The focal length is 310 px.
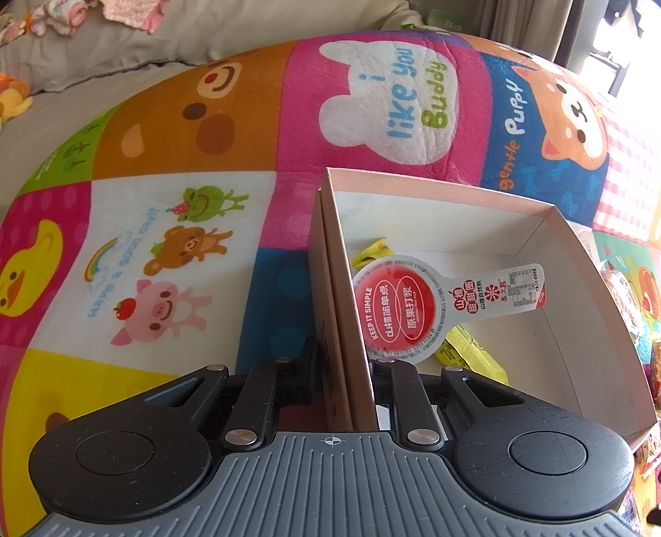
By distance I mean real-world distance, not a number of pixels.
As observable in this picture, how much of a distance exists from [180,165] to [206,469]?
0.881 feet

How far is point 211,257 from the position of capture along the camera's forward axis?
0.206 meters

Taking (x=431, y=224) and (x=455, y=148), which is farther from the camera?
(x=455, y=148)

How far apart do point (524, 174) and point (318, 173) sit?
0.217m

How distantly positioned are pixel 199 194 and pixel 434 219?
20.2 centimetres

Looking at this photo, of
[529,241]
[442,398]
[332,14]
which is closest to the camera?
[442,398]

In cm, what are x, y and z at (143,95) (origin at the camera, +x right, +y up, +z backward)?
(-20.7, 19.4, -24.1)

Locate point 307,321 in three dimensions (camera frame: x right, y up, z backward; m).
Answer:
(-0.018, -0.026, -0.179)

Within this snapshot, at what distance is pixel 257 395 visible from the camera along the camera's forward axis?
0.076m

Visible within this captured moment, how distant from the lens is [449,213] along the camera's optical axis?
0.198m

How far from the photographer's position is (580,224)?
0.303 meters

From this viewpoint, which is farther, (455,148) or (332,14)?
(332,14)

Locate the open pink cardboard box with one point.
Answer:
(550,215)

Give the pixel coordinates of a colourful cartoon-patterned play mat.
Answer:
(186, 136)

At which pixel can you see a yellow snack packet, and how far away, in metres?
(475, 351), 0.156 metres

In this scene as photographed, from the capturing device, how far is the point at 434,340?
14.6 centimetres

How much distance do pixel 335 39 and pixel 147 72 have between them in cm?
69.8

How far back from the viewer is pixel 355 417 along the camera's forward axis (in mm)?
96

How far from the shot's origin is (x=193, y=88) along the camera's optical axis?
0.234 meters

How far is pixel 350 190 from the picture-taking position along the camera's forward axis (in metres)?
0.174
